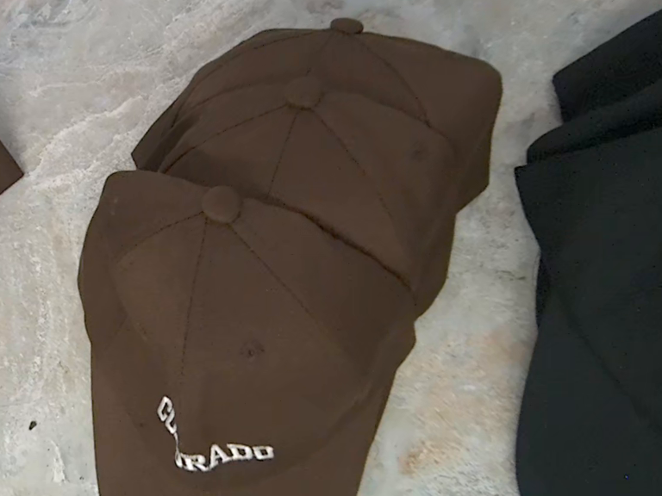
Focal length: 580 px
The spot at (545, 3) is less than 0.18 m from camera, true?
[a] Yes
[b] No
b
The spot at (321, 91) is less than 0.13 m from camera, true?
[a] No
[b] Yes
a
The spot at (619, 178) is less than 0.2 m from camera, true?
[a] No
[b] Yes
a
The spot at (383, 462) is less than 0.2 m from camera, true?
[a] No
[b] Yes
a
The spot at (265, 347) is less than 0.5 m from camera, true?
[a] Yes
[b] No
a
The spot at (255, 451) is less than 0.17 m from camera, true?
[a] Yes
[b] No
b
